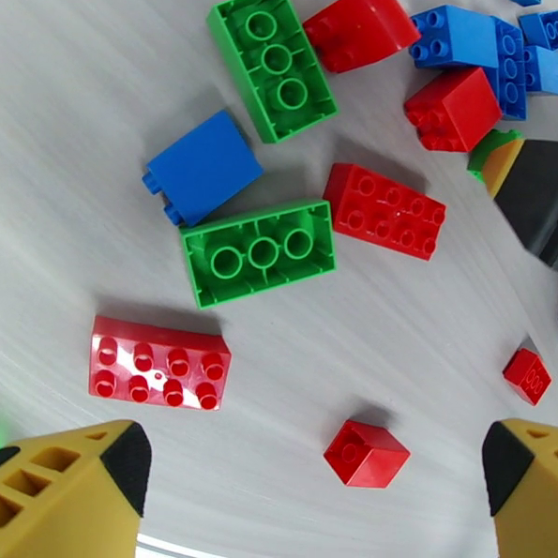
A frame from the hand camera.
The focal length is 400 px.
Operator: From the camera's view, which side of the red two-by-four brick at x=142, y=363 should I push, left or right, to slide it away from the green brick at x=256, y=28?
Robot: right
Operator: After a 180-degree roll of the camera about its lens axis, is the red two-by-four brick at x=142, y=363 pictured to the right or left of the green brick at x=256, y=28?
Robot: right
